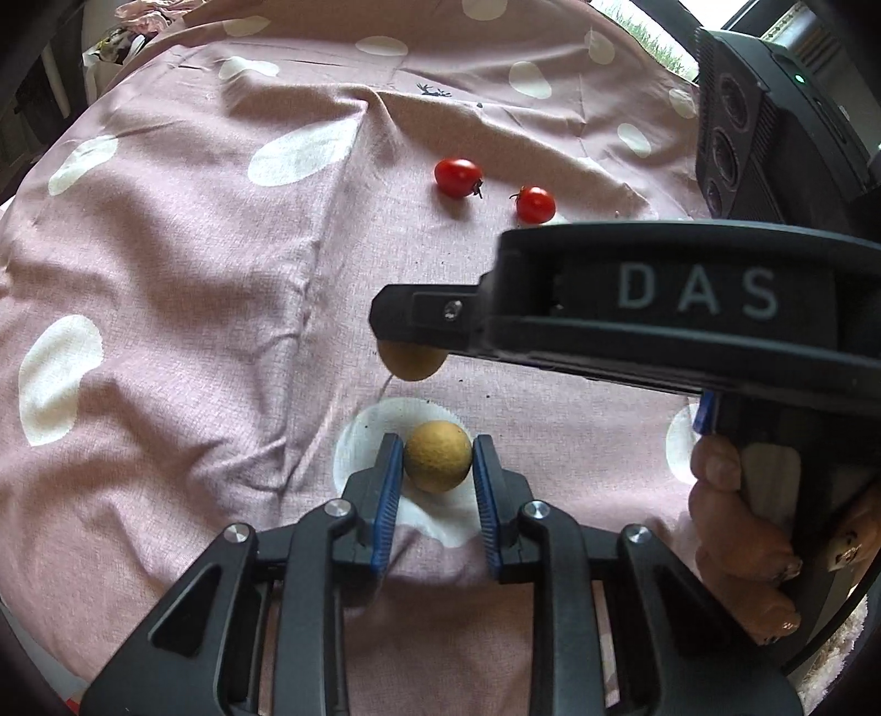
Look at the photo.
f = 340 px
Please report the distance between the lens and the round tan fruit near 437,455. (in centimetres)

10.8 cm.

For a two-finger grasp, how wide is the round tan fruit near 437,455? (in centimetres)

I'd estimate 2.3 cm.

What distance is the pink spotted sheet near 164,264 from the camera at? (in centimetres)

Roughly 10.7 cm from the viewpoint.

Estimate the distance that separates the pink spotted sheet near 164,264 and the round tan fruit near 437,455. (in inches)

It comes to 5.5 in.

